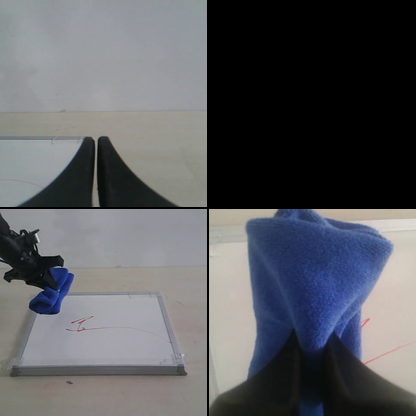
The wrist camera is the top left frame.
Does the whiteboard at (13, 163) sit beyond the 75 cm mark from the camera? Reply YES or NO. NO.
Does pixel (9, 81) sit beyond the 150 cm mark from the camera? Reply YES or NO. NO.
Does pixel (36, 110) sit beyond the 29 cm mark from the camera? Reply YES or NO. YES.
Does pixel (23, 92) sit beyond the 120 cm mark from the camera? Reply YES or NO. NO.
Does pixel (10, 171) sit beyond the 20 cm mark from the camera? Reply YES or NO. YES.
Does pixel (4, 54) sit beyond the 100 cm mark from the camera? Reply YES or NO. NO.
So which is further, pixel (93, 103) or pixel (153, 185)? Pixel (93, 103).
